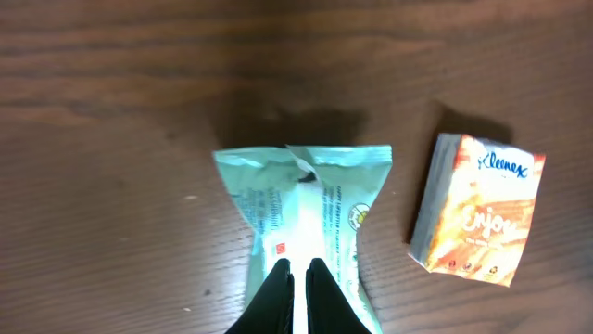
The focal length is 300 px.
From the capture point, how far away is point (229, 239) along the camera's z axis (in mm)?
172

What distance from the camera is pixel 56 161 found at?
0.525ft

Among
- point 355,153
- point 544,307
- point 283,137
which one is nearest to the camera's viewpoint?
point 355,153

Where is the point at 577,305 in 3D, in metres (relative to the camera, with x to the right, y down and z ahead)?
(0.184, 0.091, 0.197)

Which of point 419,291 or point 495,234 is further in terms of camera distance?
point 419,291

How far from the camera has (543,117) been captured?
0.180 meters

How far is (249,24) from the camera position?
0.161 meters

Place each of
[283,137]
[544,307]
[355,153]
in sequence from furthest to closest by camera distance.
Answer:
[544,307], [283,137], [355,153]

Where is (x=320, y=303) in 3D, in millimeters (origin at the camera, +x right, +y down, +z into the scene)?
(5, 29, 65)

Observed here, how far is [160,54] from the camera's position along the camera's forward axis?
0.158 meters

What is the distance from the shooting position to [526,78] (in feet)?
0.580

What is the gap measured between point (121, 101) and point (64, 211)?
6.8 cm

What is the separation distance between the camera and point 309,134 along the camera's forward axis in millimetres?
170

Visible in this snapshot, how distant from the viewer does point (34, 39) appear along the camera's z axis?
153 millimetres

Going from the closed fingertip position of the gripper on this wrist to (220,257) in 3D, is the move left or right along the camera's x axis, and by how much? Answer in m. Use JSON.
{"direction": "left", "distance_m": 0.044}

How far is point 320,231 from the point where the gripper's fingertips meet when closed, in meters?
0.044

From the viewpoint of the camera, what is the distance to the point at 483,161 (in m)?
0.148

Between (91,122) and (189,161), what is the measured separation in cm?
5.5

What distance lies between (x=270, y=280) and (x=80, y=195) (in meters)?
0.143

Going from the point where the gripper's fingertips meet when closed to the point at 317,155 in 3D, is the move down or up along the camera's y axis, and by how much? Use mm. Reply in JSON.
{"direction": "up", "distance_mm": 40}

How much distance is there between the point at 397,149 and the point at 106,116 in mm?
162

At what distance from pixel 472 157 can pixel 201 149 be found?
0.460 ft

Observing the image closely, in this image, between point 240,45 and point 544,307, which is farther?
point 544,307

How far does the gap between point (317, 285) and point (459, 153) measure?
112mm

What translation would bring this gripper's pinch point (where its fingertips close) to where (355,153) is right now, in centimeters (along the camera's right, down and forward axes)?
(2.9, -4.0, 5.1)

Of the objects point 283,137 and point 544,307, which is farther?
point 544,307

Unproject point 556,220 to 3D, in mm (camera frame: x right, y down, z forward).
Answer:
(163, 34, 189)
